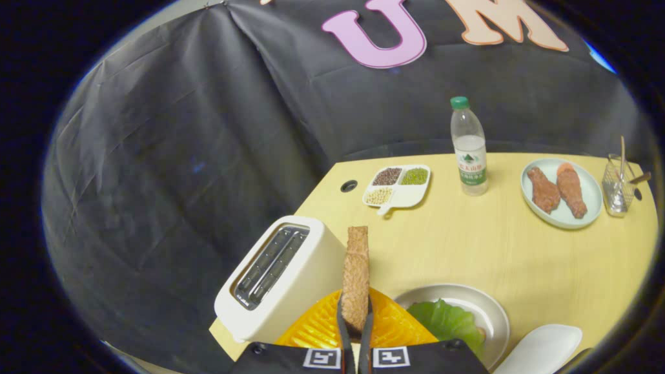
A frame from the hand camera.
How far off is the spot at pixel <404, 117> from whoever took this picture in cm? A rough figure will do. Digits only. 62
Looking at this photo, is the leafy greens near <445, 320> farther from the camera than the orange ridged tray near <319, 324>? Yes
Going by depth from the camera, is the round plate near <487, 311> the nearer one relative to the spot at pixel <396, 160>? Yes
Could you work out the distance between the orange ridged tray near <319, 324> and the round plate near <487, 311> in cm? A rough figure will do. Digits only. 26
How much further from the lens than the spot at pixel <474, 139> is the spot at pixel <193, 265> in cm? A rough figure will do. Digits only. 29
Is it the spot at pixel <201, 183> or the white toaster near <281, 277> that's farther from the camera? spot at pixel <201, 183>
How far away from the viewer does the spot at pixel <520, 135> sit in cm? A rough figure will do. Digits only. 41
